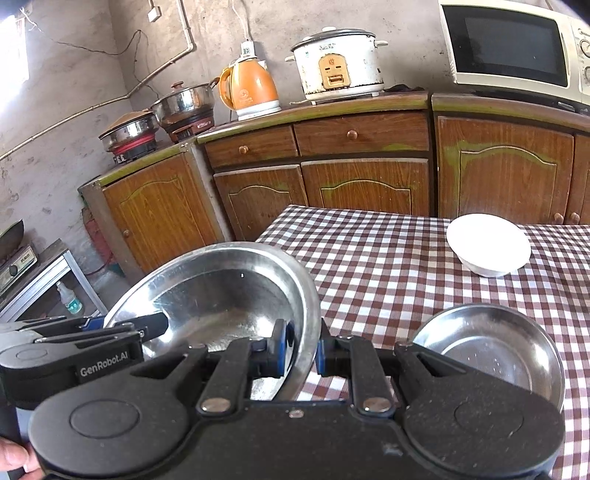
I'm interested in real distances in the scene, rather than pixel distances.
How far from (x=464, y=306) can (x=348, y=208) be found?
53.2cm

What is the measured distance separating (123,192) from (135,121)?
15.85 inches

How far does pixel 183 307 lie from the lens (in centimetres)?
18.1

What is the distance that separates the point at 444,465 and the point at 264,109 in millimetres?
995

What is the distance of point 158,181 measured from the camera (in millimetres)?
904

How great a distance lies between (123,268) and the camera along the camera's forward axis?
4.240 feet

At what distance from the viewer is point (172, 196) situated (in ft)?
3.116

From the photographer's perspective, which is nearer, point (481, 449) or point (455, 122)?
point (481, 449)

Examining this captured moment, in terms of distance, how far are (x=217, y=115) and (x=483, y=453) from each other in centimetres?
136.7

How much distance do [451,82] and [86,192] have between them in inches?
66.17

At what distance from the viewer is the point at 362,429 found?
48 millimetres

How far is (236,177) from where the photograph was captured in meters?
0.915

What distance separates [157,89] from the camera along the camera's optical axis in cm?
140.4

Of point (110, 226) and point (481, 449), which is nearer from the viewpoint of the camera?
point (481, 449)

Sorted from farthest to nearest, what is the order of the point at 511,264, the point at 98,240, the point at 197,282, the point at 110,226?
the point at 98,240 → the point at 110,226 → the point at 511,264 → the point at 197,282

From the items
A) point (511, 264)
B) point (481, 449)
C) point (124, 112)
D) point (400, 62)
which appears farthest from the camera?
point (124, 112)

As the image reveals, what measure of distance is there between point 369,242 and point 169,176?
775 millimetres

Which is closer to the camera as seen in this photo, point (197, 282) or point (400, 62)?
point (197, 282)

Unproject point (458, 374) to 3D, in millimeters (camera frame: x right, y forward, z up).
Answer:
(48, 66, -34)

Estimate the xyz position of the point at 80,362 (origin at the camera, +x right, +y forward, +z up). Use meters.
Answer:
(-0.106, 0.097, -0.051)

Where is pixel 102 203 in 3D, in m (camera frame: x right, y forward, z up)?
(-0.809, 0.922, 0.232)

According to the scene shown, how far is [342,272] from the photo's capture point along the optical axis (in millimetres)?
470

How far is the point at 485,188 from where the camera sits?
1.762 ft
